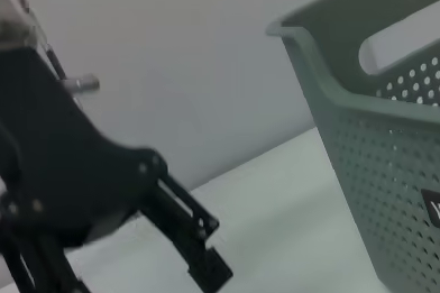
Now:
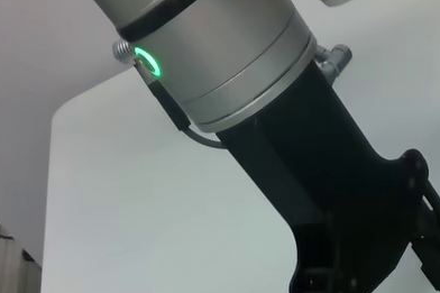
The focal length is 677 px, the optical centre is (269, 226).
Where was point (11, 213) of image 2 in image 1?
out of view
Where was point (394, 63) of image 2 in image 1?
[276, 247]
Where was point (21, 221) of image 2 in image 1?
out of view
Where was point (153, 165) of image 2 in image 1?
out of view
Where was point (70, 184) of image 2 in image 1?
out of view
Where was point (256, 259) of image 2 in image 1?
out of view
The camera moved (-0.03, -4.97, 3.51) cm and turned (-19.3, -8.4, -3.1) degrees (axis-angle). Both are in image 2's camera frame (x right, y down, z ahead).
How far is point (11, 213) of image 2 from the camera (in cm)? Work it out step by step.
Same point in image 1: out of view, so can't triangulate
Estimated depth ~ 82.7 cm
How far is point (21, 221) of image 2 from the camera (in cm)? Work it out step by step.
Same point in image 1: out of view, so can't triangulate
Estimated depth ~ 83.5 cm
